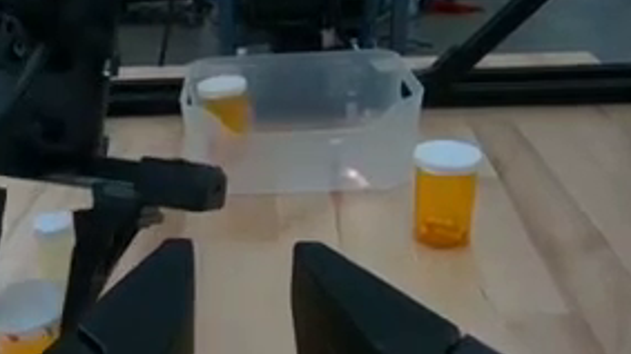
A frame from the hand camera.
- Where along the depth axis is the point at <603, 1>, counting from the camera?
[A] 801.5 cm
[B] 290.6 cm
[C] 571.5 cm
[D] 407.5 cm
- [D] 407.5 cm
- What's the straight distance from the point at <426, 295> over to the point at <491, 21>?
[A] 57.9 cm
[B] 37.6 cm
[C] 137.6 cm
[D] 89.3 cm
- [B] 37.6 cm
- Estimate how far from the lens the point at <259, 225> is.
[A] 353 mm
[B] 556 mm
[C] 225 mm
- [B] 556 mm
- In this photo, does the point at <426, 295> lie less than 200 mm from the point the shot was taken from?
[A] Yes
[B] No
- [B] No
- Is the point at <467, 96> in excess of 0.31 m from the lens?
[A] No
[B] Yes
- [B] Yes
